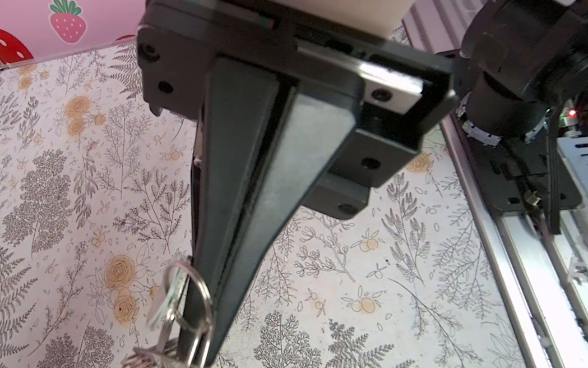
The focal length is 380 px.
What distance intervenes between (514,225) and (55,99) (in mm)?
615

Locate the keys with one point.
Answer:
(155, 363)

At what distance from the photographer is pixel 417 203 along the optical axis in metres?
0.44

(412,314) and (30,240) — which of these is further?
(30,240)

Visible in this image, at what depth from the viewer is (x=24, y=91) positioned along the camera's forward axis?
0.55 meters

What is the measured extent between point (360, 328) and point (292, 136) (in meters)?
0.31

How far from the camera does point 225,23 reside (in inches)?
4.53

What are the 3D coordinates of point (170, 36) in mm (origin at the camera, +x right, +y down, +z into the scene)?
(-38, -42, 110)

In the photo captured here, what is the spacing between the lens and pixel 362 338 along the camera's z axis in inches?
14.81

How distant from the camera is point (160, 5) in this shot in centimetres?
11.2

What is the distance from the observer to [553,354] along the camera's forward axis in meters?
0.38

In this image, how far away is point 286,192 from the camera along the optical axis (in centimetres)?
11.0

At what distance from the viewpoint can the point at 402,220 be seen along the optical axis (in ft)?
1.42

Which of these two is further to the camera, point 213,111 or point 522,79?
point 522,79

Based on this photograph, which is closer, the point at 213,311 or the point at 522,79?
the point at 213,311

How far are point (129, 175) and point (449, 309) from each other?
1.217ft

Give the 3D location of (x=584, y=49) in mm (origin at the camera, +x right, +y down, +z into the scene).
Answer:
(206, -96, 360)

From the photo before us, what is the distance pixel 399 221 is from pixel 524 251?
0.333ft
